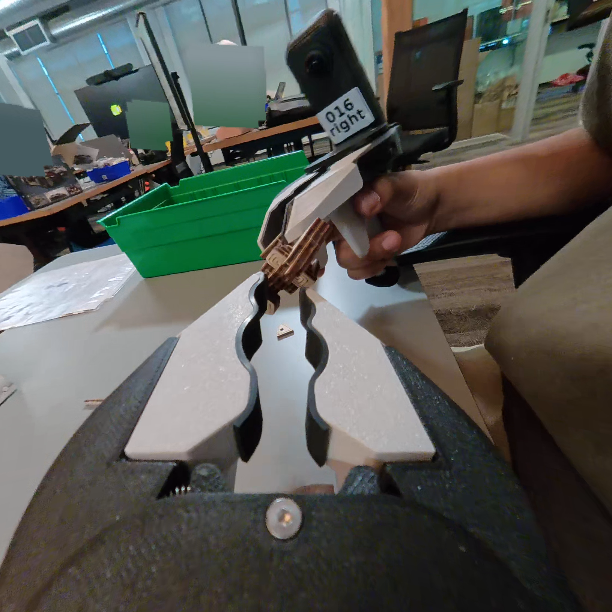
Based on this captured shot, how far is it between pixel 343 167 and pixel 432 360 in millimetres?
149

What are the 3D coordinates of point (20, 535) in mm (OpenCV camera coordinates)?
(-51, 41, 50)

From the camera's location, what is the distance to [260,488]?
6.85 inches

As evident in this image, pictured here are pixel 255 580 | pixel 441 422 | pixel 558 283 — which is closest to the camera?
pixel 255 580

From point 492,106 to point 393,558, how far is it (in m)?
4.577

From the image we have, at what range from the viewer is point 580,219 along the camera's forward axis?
278 mm

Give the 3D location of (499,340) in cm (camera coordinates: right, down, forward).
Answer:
(11.1, 2.0, 18.0)

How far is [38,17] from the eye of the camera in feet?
15.498

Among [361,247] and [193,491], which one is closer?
[193,491]

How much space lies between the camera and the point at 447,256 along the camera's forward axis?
0.314m

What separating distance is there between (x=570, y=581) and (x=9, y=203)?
2.697 metres

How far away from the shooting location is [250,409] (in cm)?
7.2

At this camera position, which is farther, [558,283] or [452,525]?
[558,283]

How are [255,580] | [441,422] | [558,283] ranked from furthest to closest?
[558,283] → [441,422] → [255,580]

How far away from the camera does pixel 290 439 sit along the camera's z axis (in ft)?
0.645

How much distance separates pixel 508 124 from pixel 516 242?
14.049 ft

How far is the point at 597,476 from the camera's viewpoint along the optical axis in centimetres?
12.5

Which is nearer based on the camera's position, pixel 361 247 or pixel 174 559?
pixel 174 559

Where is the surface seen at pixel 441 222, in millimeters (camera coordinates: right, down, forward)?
(119, -74, 278)

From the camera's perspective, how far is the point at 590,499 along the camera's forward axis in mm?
139

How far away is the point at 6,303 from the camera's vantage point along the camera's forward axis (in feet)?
1.682

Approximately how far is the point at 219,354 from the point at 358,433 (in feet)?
0.147

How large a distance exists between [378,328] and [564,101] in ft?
17.922
